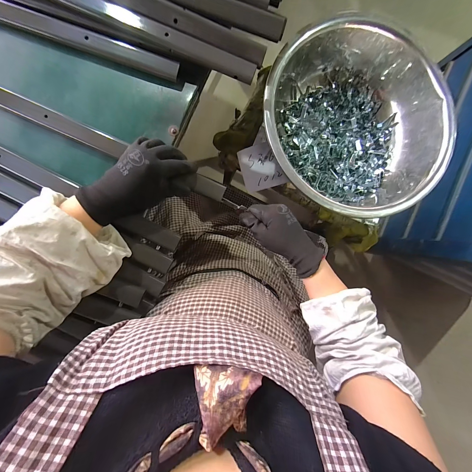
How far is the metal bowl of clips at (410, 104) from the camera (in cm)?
45.5
